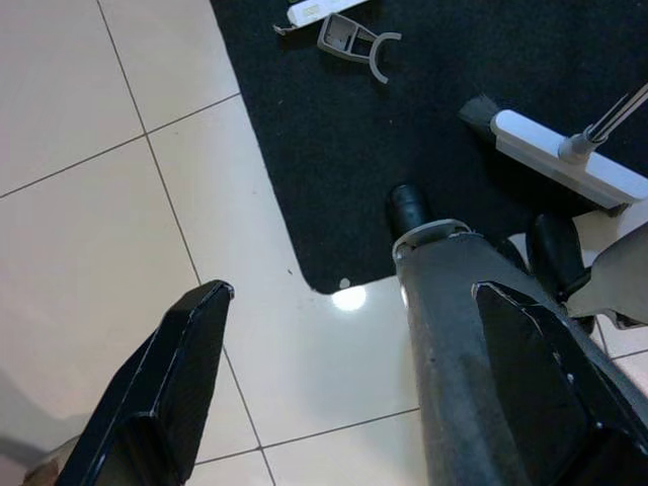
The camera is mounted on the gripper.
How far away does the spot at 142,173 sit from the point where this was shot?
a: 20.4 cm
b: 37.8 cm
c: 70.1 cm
c
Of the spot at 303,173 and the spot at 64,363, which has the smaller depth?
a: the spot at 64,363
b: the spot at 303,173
b
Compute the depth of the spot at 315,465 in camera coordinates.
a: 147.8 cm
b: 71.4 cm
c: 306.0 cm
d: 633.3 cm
b
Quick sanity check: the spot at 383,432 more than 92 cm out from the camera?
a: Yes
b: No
b
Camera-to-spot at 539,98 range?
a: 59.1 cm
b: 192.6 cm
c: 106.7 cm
a
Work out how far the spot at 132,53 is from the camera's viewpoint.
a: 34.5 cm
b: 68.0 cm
b
